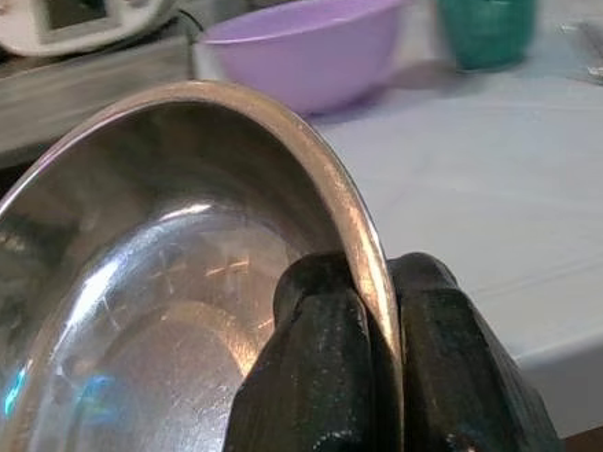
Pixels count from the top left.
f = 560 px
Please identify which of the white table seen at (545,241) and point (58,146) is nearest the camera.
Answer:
Should be point (58,146).
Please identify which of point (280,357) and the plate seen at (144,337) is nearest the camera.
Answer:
Should be point (280,357).
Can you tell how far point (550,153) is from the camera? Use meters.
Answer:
0.253 m.
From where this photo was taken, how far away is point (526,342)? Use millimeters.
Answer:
I'd say 158 mm.
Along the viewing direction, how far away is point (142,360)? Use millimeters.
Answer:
It's roughly 156 mm from the lens.
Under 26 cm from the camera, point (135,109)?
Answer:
yes
